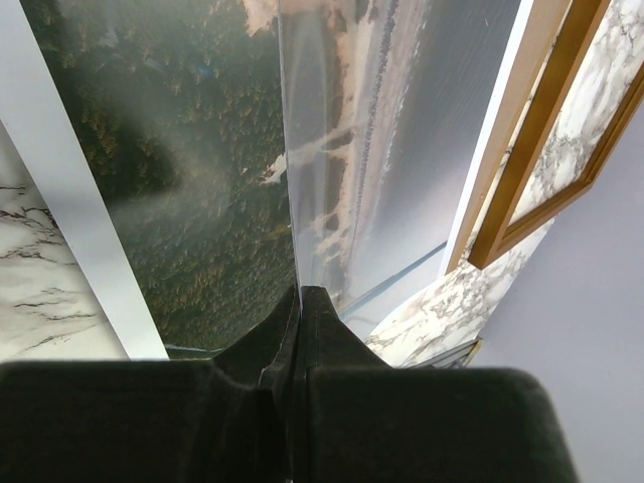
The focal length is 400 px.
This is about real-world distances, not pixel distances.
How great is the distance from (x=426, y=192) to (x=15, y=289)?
258mm

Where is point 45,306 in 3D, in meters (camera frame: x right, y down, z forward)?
(-0.108, 0.023, 0.151)

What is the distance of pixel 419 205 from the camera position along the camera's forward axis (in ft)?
1.014

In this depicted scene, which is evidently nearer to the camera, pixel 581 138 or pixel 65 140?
pixel 65 140

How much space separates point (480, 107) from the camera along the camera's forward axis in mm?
288

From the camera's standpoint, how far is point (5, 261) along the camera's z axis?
13.3 centimetres

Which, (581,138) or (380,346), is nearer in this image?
(380,346)

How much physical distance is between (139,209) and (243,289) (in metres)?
0.082

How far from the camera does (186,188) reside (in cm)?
16.2

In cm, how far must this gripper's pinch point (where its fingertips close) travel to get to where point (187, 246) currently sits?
6.6

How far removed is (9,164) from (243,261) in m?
0.110

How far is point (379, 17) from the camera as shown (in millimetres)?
179

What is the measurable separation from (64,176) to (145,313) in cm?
7.7

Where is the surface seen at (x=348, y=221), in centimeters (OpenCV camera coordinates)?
(1.5, -1.6, 25.5)

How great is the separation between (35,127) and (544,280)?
772 millimetres

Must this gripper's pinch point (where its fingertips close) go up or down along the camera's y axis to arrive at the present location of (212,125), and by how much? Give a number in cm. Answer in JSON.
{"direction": "up", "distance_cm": 6.5}

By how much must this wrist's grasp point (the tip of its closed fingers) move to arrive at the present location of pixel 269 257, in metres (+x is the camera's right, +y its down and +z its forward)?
(-0.025, -0.013, 0.072)

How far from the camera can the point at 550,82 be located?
1.097 feet

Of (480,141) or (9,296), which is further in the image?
(480,141)

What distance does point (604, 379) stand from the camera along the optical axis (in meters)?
0.660

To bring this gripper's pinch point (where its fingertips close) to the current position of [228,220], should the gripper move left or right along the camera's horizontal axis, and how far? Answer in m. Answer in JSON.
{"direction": "left", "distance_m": 0.039}

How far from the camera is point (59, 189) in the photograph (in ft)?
0.434

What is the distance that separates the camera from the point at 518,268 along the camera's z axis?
691 mm

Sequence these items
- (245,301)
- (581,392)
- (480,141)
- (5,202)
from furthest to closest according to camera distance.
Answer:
(581,392) > (480,141) > (245,301) > (5,202)

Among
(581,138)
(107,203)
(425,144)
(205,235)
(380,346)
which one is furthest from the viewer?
(581,138)

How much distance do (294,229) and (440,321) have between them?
375 mm

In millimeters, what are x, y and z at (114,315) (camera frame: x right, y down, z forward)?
(-94, 31, 174)
